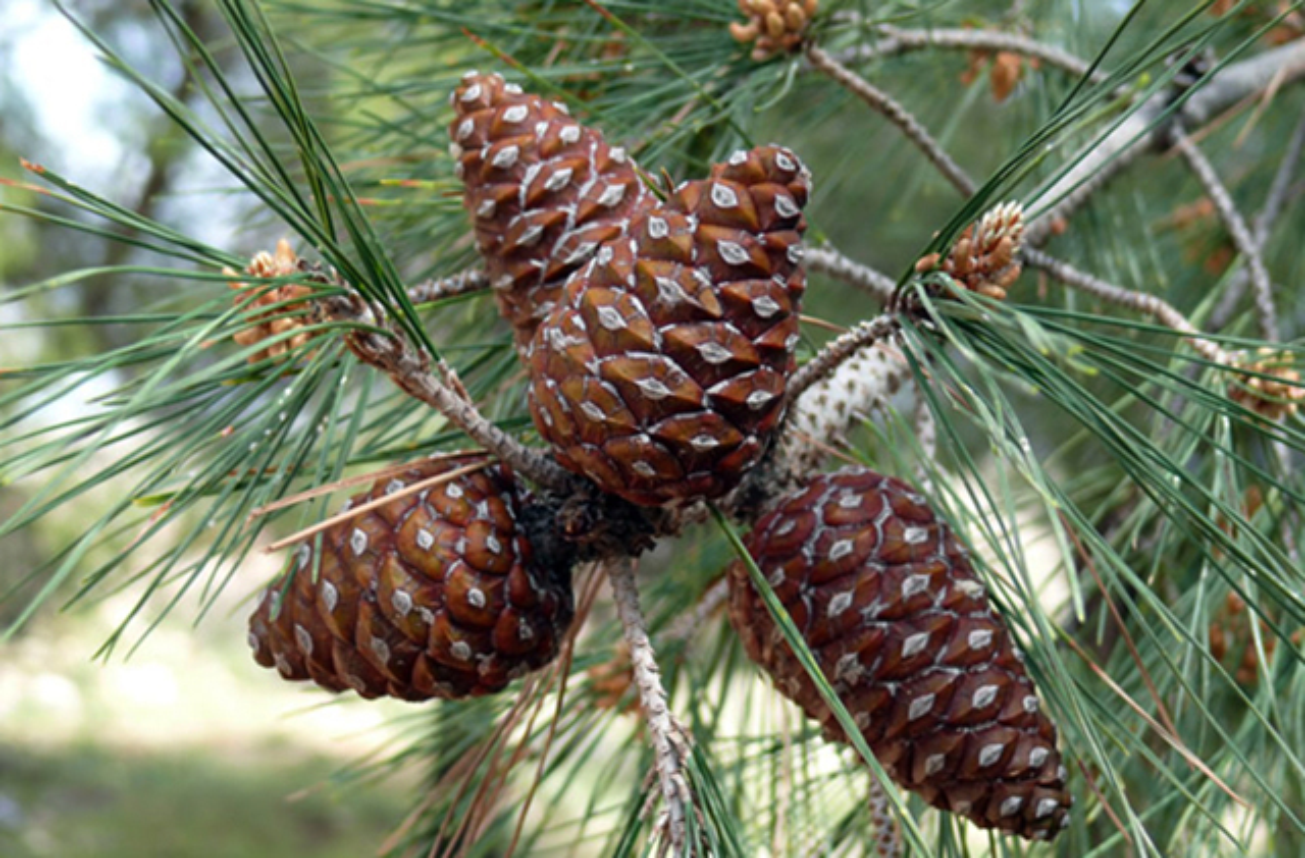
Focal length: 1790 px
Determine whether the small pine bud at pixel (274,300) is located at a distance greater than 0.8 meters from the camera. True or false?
false
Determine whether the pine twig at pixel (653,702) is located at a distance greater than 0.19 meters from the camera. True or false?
true
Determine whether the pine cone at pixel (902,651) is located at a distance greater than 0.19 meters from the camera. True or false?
true
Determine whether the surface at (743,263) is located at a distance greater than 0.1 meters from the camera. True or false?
true
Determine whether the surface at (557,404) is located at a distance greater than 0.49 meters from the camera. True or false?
false
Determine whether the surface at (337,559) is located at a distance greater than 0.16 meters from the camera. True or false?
true
